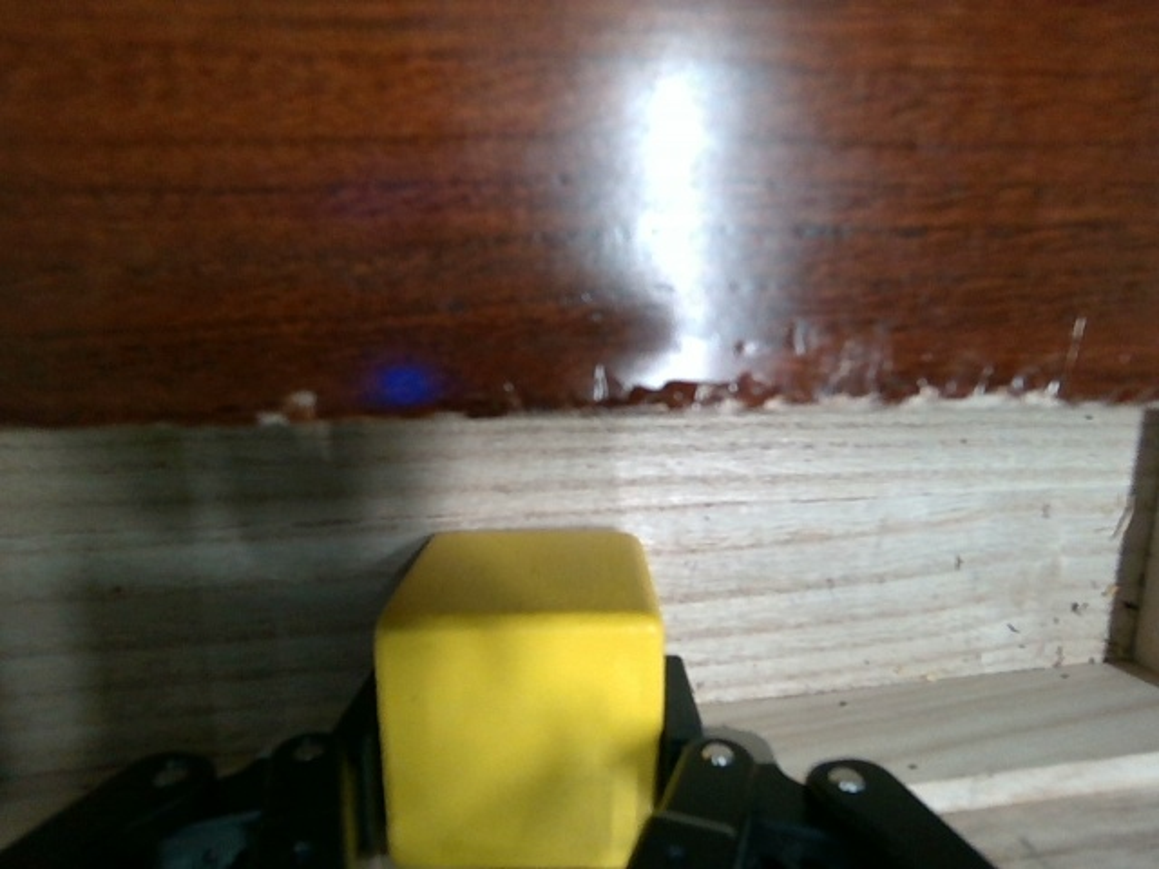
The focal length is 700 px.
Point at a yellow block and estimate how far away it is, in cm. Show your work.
Location: (520, 638)
Edges: (379, 699), (661, 699)
Size in pixels = 661 - 379 = 282 px
True size ~ 4.8 cm
Depth = focal length * true size / size in pixels = 700 * 4.8 / 282 = 11.9 cm
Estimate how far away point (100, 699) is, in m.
0.16
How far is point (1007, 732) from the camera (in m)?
0.18
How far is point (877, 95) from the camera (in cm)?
7.8
